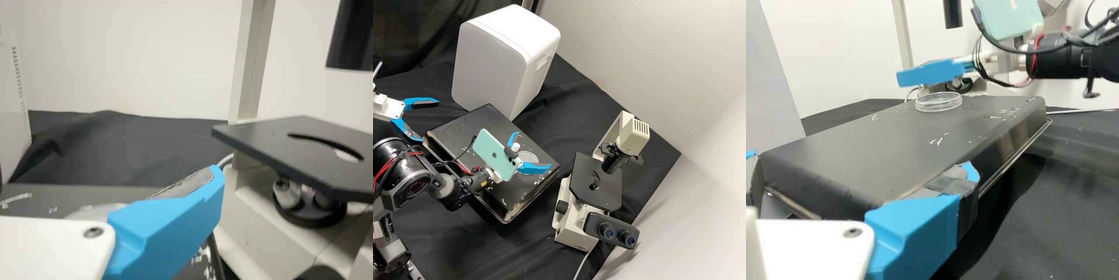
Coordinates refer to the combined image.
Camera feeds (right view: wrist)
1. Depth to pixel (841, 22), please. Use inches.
37.3 in.
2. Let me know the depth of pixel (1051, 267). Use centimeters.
22.2 cm.
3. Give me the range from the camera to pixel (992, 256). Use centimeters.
24.0 cm.
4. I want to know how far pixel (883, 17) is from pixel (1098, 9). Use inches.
25.1 in.
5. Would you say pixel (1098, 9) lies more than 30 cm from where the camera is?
Yes.
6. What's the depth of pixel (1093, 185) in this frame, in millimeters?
320 mm.
